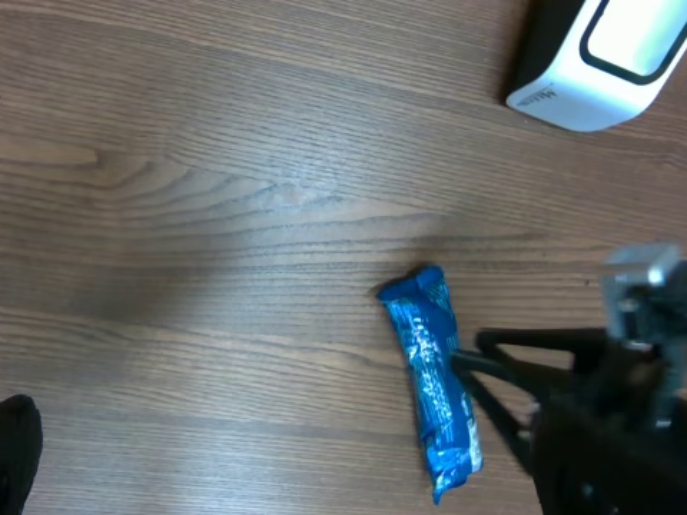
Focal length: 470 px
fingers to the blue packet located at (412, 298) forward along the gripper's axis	0.246 meters
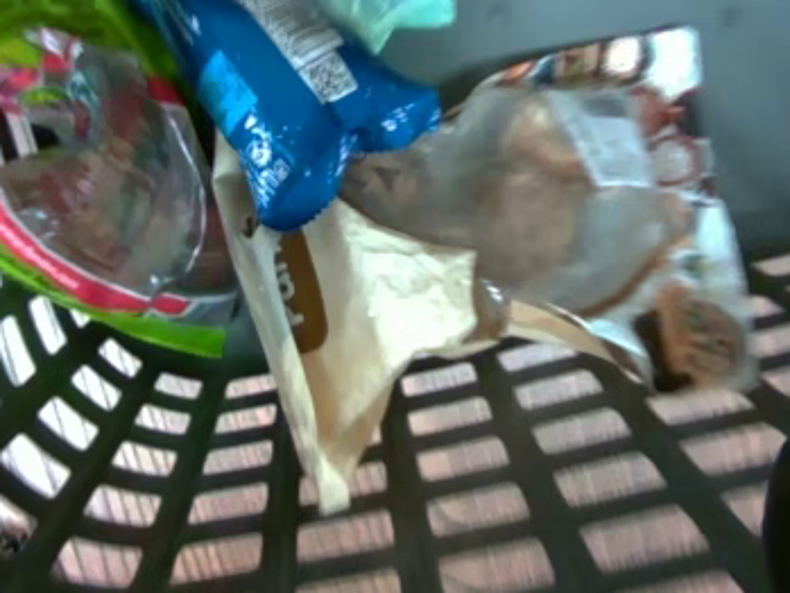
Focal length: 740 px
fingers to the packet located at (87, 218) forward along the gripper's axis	0.125 meters
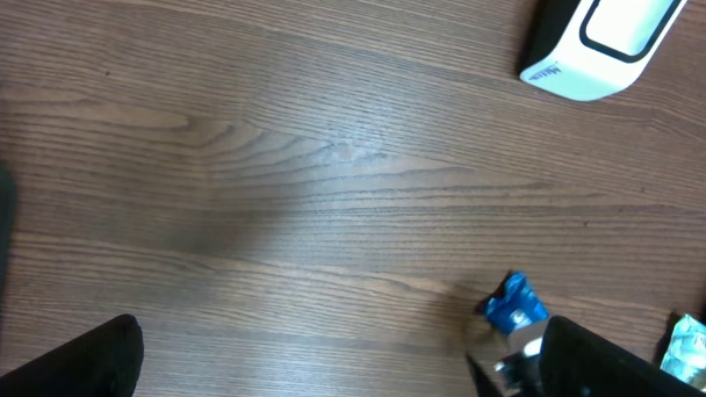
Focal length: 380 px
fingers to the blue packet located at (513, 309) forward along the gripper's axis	0.237 meters
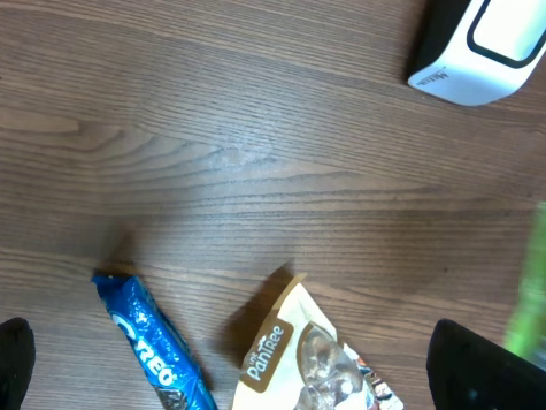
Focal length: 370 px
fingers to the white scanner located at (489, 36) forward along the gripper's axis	0.281 meters
